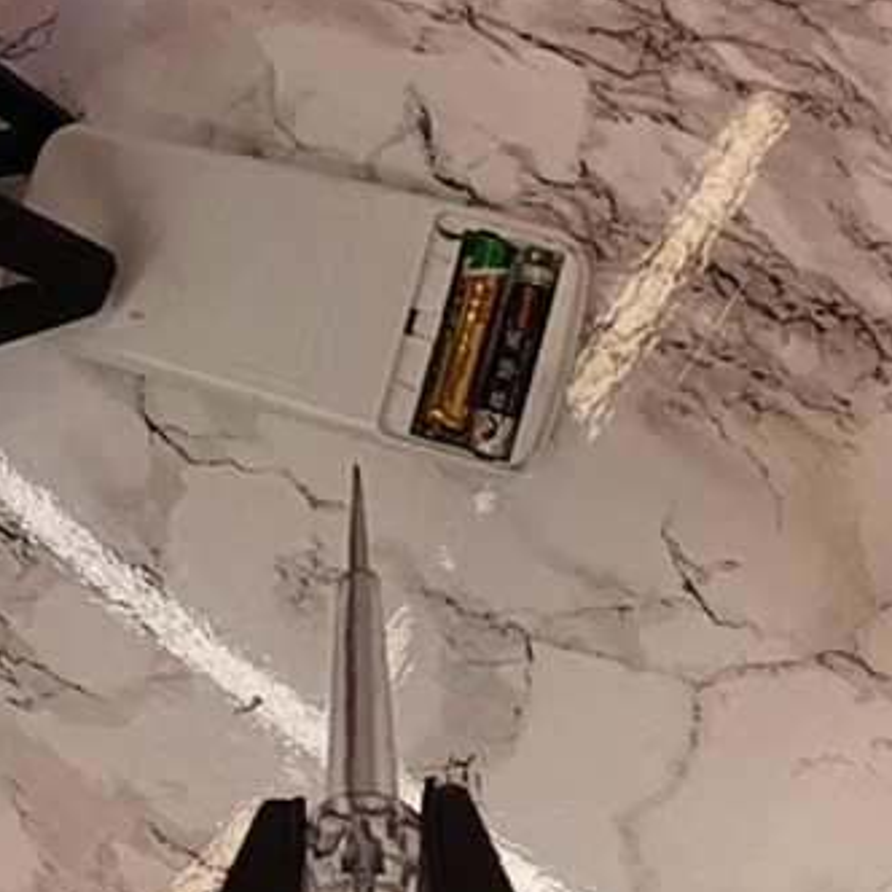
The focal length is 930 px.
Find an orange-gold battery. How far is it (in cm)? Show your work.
Pixel: (482, 270)
Opposite edges: (437, 440), (491, 235)
Apparent size = √((491 − 437)² + (440 − 235)²) = 212 px
Real size ≈ 4.5 cm
Distance from the camera = focal length × real size / apparent size = 930 × 4.5 / 212 = 19.7 cm
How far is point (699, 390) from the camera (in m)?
0.20
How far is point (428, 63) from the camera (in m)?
0.21
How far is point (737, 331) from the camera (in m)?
0.19
